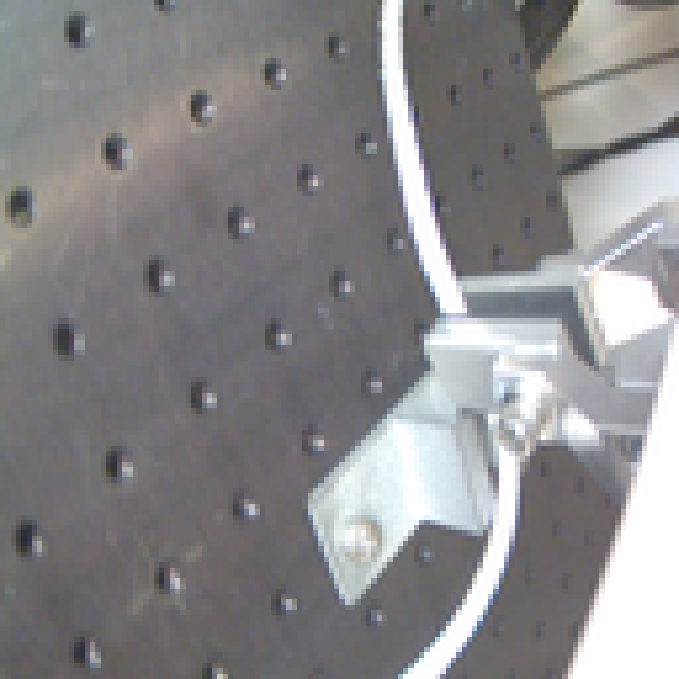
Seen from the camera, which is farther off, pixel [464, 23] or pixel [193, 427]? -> pixel [464, 23]
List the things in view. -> Dark perforated surface, white cable, metal bracket, screw, metal fitting
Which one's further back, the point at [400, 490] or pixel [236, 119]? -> point at [400, 490]
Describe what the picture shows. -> A white cable runs to a metal fitting beside an L-shaped metal bracket on a dark surface dotted with rows of holes.
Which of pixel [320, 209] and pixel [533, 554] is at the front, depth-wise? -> pixel [320, 209]
